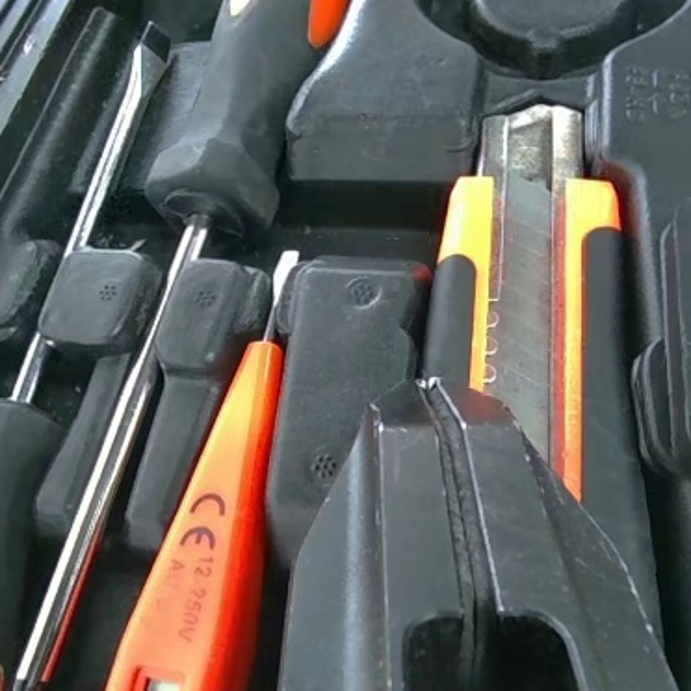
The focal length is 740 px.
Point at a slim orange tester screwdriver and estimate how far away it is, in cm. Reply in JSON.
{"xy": [212, 554], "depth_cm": 10.0}
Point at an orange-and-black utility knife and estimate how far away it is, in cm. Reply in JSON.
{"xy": [528, 275], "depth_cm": 11.6}
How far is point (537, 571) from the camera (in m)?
0.061
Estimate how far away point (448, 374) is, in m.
0.107
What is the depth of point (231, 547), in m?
0.100
